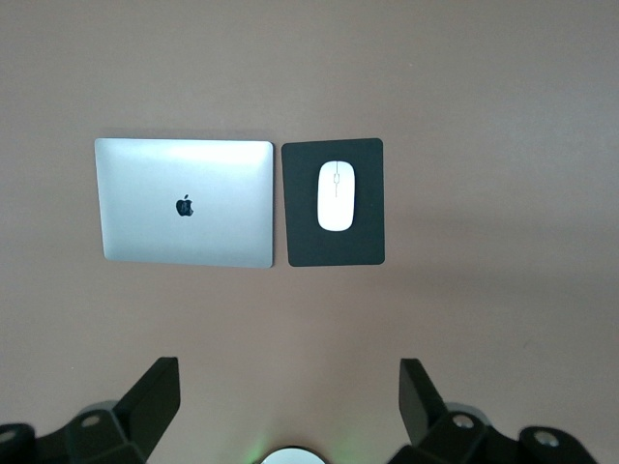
the silver laptop length: 12.0 inches.
the silver laptop width estimate: 8.2 inches.
the mouse grip opening: 2.3 inches.
longest side of the mouse: 4.5 inches.
